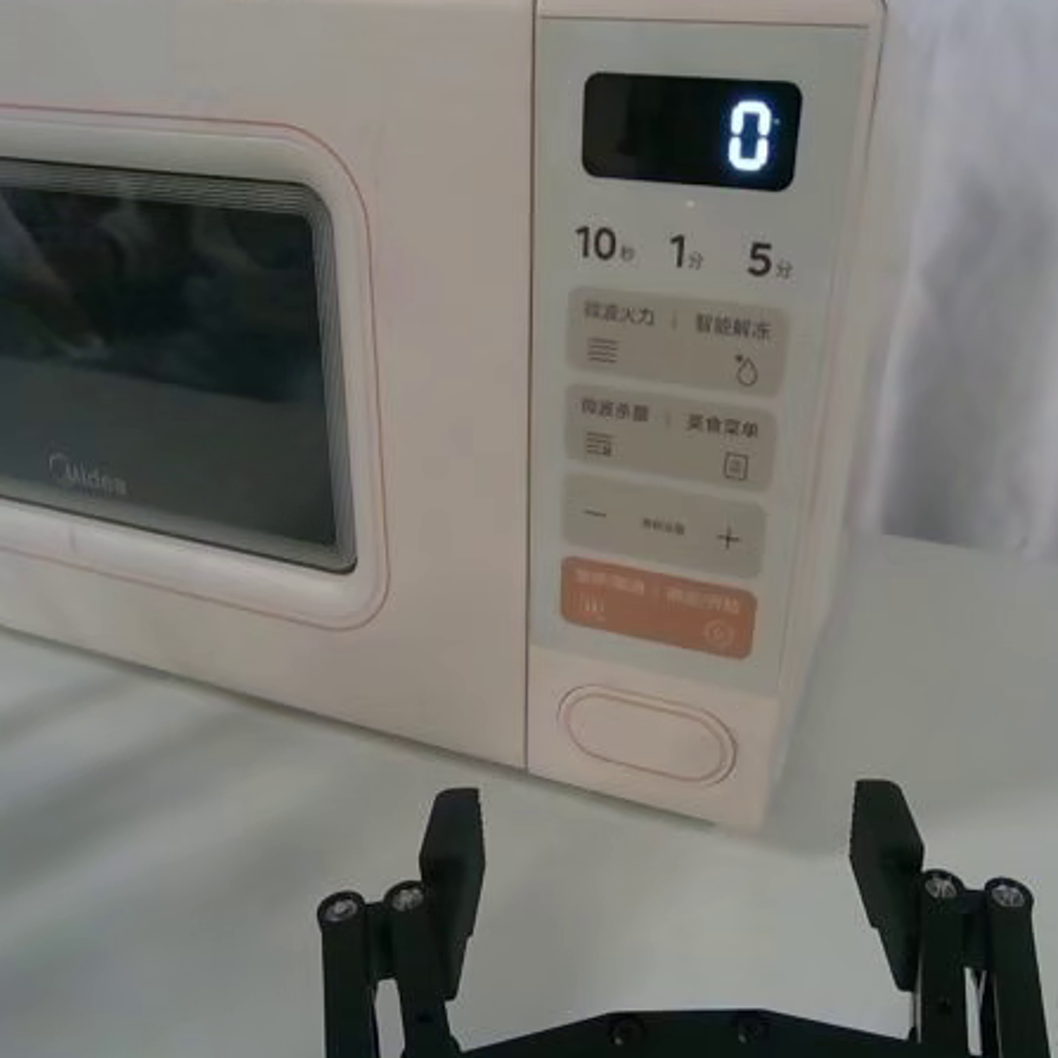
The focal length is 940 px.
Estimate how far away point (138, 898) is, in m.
0.274
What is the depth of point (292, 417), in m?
0.296
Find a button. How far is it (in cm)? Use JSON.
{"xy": [621, 727], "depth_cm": 29.3}
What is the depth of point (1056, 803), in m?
0.334
